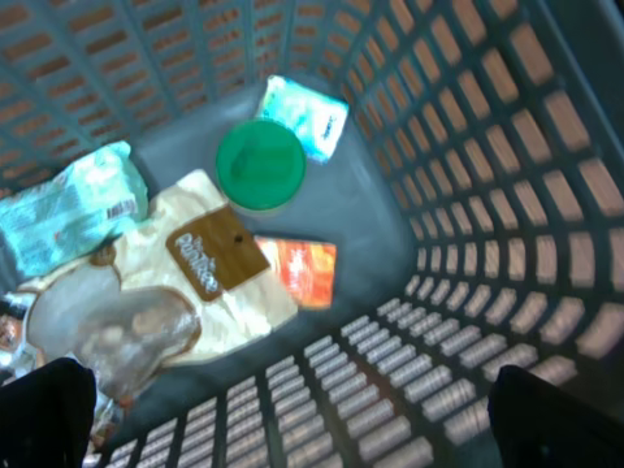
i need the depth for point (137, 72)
28.0 centimeters
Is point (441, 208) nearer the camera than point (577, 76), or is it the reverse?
point (577, 76)
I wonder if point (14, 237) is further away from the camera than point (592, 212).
yes
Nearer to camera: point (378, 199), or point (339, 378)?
point (339, 378)
